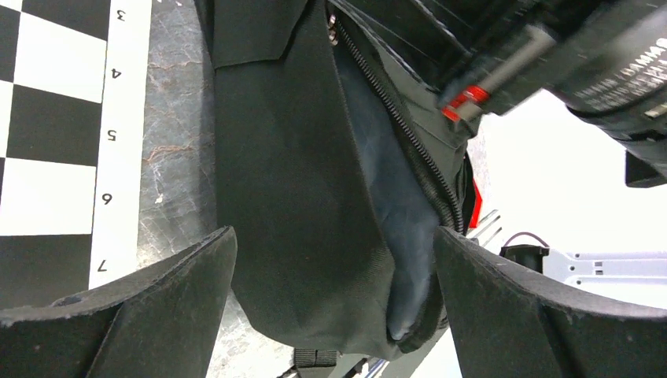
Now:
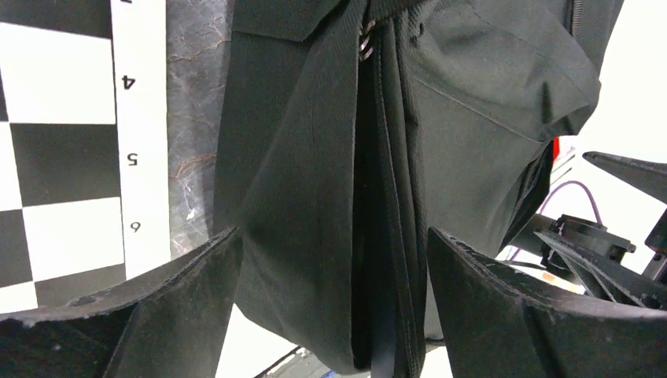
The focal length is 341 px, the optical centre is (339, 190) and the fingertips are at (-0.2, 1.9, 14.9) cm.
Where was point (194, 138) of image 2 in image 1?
[165, 129]
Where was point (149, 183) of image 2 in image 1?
[124, 160]
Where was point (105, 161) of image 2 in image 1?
[87, 132]
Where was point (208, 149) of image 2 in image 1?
[177, 141]
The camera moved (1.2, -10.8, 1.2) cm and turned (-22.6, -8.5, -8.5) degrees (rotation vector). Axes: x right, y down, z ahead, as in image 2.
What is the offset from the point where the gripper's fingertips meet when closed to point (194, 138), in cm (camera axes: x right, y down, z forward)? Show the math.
In image 1: (165, 129)
Lens distortion: small
With the camera's turn undone = (165, 129) rotated by (22.6, 8.5, 8.5) degrees = (223, -45)
Disparity in y = -45 − 138 = -183 px
Pixels from centre = -45 − 190 = -235 px
Depth = (focal length × move down − pixels from centre × move ahead) ÷ disparity = (341 × (-10.8) − (-235) × 1.2) ÷ (-183) = (-3682.8 − (-282)) ÷ (-183) = -3400.8 ÷ (-183) = 18.6 cm
Right of the camera = (x − centre x) × depth ÷ focal length = (194 − 339) × 18.6 ÷ 341 = -7.9 cm
Down from the camera = (y − centre y) × depth ÷ focal length = (138 − 190) × 18.6 ÷ 341 = -2.8 cm
From the fingertips = (right, down, depth) − fingertips = (-7.9, -2.8, 18.6) − (-0.2, 1.9, 14.9) = (-7.7, -4.7, 3.7) cm
Between the fingers? no
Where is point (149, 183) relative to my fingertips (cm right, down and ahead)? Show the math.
In image 1: (124, 160)
Lens distortion: small
With the camera's turn undone = (124, 160) rotated by (22.6, 8.5, 8.5) degrees = (183, -11)
Disparity in y = -11 − 183 = -194 px
Pixels from centre = -11 − 190 = -201 px
Depth = (focal length × move down − pixels from centre × move ahead) ÷ disparity = (341 × (-10.8) − (-201) × 1.2) ÷ (-194) = (-3682.8 − (-241.2)) ÷ (-194) = -3441.6 ÷ (-194) = 17.7 cm
Right of the camera = (x − centre x) × depth ÷ focal length = (149 − 339) × 17.7 ÷ 341 = -9.9 cm
Down from the camera = (y − centre y) × depth ÷ focal length = (183 − 190) × 17.7 ÷ 341 = -0.4 cm
From the fingertips = (right, down, depth) − fingertips = (-9.9, -0.4, 17.7) − (-0.2, 1.9, 14.9) = (-9.7, -2.3, 2.8) cm
Between the fingers? no
